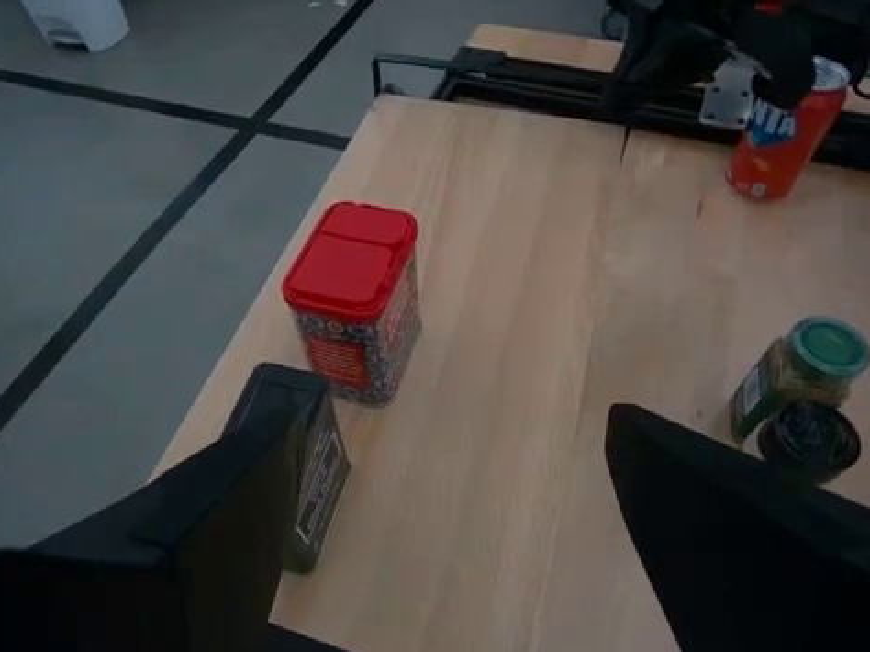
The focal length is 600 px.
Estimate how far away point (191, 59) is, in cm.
245.7
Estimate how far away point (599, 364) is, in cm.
50.0
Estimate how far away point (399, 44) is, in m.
2.433
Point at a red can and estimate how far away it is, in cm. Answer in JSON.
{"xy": [780, 140], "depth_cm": 54.3}
